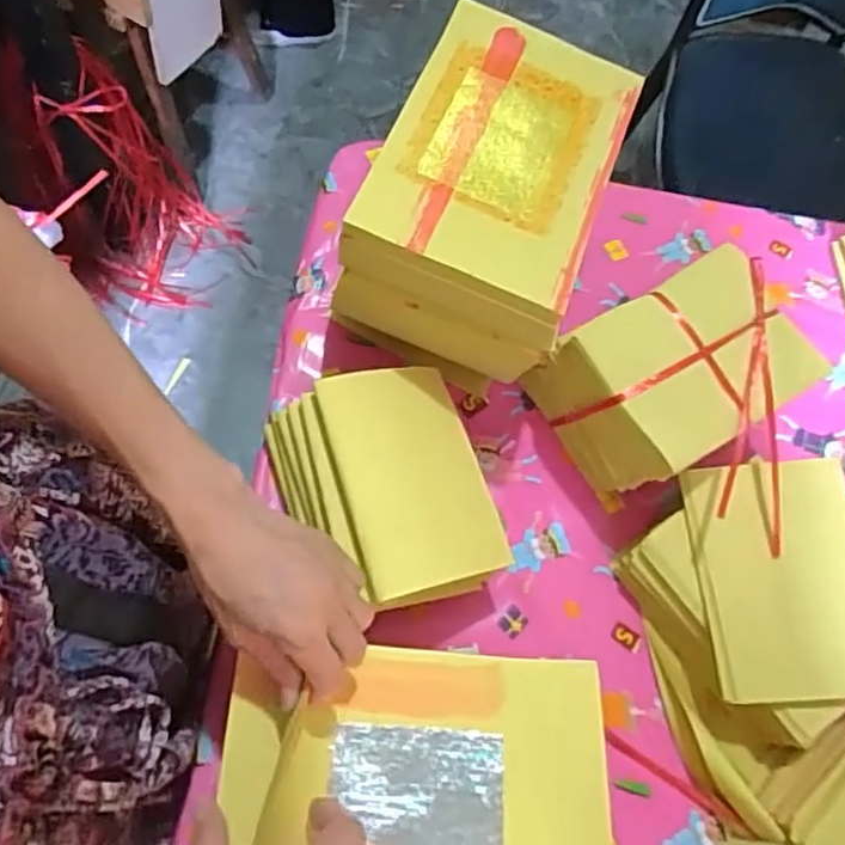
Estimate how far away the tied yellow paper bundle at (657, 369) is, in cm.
60.8
